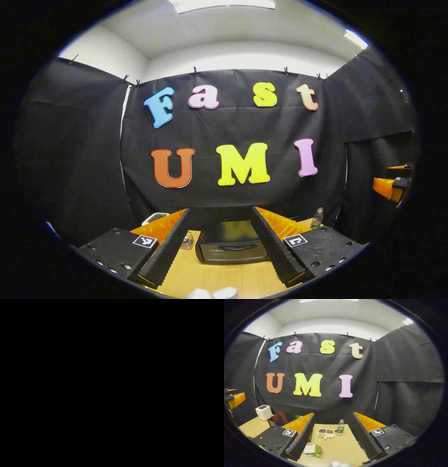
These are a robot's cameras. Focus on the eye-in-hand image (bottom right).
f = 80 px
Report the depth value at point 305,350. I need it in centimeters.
85.2 cm
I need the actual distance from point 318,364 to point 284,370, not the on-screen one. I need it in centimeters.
46.4 cm
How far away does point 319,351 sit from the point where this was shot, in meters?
0.869 m
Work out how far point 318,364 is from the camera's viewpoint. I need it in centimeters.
86.0 cm
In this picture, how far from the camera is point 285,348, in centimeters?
80.6 cm
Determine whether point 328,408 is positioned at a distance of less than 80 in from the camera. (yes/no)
yes
